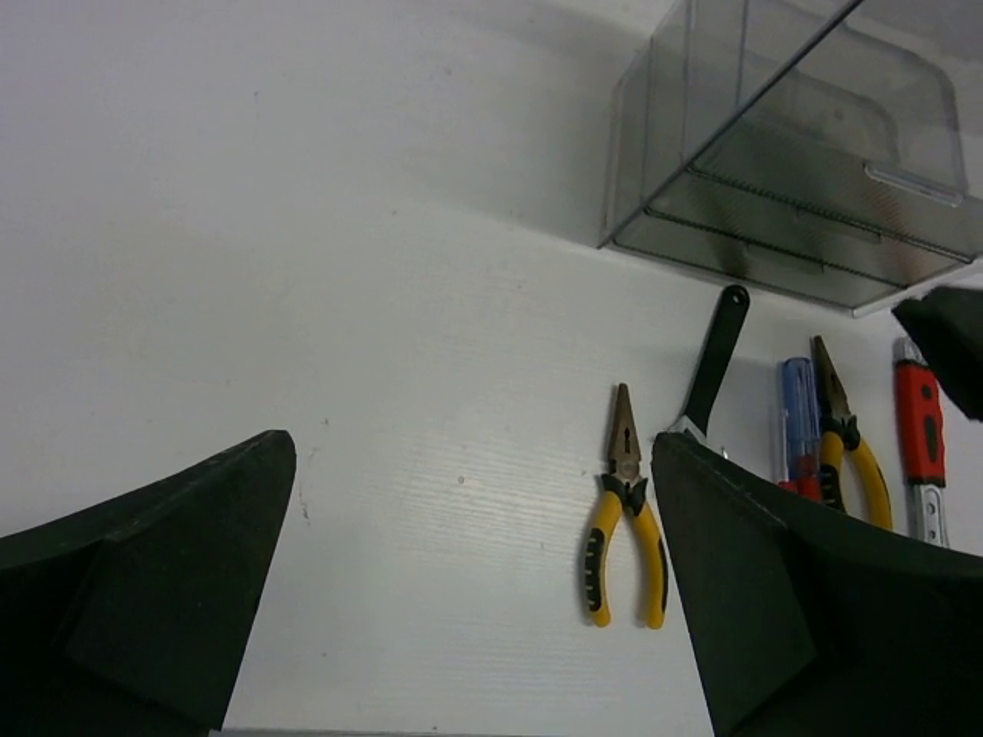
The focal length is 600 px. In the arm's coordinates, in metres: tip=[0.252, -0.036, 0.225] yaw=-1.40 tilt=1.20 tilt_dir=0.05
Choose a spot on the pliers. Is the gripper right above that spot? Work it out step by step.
Pliers: pixel (622, 484)
Spot straight below the gripper: (374, 510)
Error right in the image ≈ 0.161 m
Error up in the image ≈ 0.019 m
Image right, in the arm's axes = (cos(yaw), sin(yaw)) = (cos(-1.40), sin(-1.40)) = (0.170, -0.985)
Image up, in the arm's axes = (-sin(yaw), cos(yaw)) = (0.985, 0.170)
Move = error right × image right + error up × image up = 0.161 × (0.170, -0.985) + 0.019 × (0.985, 0.170) = (0.046, -0.155) m
Goal = tip + move = (0.252, -0.036) + (0.046, -0.155) = (0.298, -0.191) m
Distance to move = √(0.046² + (-0.155)²) = 0.162 m
Lined up (within 0.02 m)? 0.162 ≥ 0.02, so no
